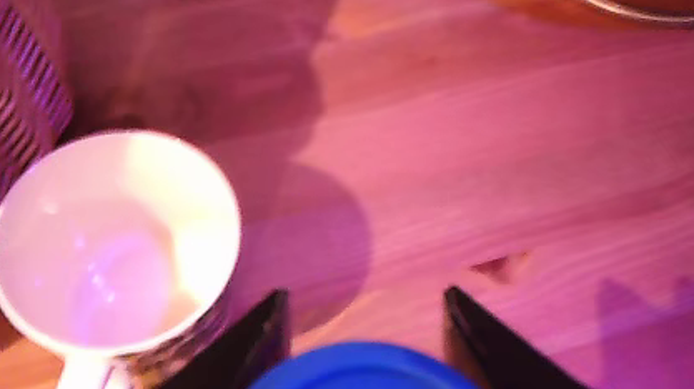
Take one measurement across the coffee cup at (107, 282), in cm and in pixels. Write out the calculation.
Real span ≈ 7.6 cm
Opposite edges: (7, 318), (240, 235)
Apparent span = √((240 - 7)² + (318 - 235)²) = 247 px
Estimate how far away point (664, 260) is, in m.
0.350
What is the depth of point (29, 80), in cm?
28.4
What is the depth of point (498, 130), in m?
0.382
